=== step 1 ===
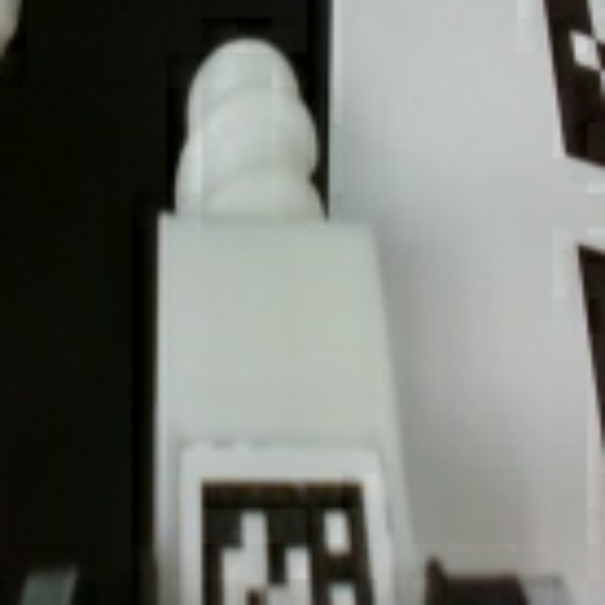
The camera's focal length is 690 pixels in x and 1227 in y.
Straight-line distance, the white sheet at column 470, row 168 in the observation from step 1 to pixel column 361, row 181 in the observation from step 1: 1.0 in.
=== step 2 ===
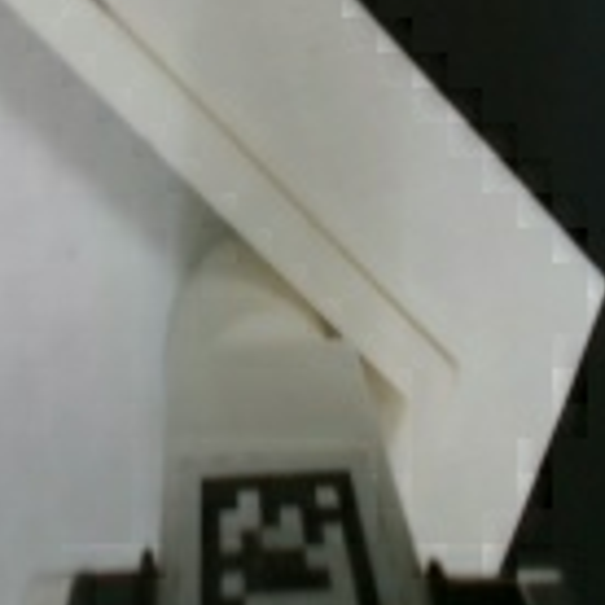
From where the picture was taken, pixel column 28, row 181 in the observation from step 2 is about 5.1 in away.
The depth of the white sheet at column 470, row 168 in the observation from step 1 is 6.0 in.
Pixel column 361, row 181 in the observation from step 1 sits 5.7 in from the camera.
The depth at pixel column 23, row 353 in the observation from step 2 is 5.3 in.
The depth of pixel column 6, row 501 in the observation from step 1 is 4.2 in.
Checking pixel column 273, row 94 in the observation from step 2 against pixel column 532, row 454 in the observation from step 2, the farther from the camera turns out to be pixel column 532, row 454 in the observation from step 2.
